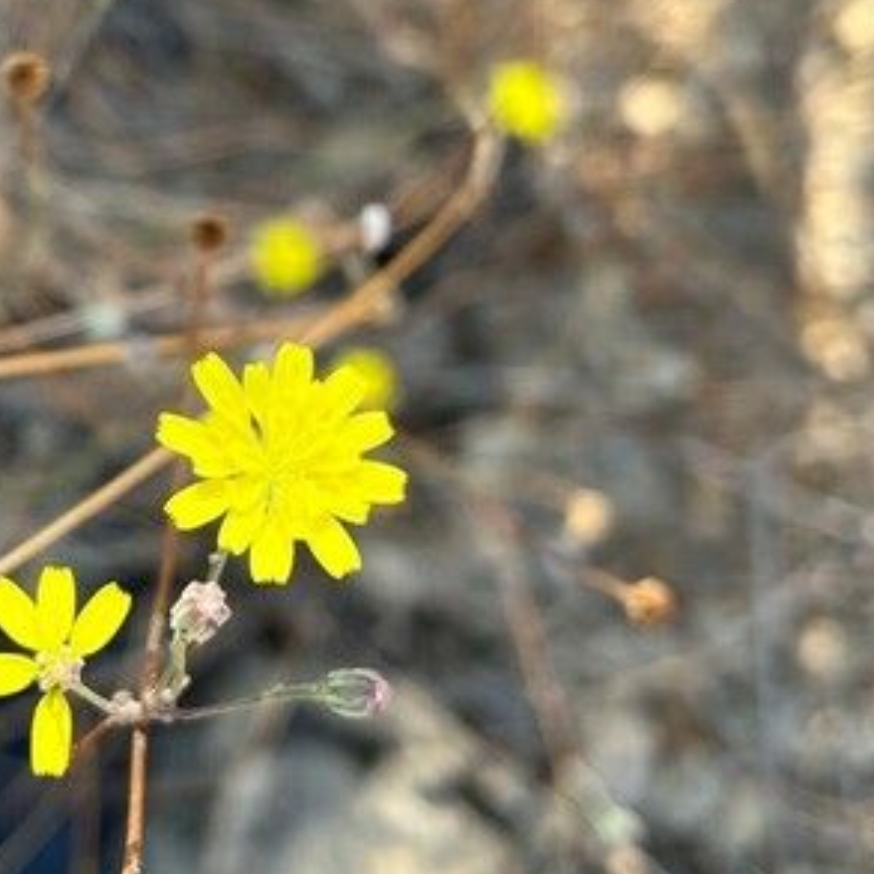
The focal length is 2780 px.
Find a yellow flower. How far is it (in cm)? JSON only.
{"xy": [281, 463], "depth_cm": 18.2}
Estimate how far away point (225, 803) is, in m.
0.302
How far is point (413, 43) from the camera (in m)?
0.300
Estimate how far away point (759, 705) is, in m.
0.299
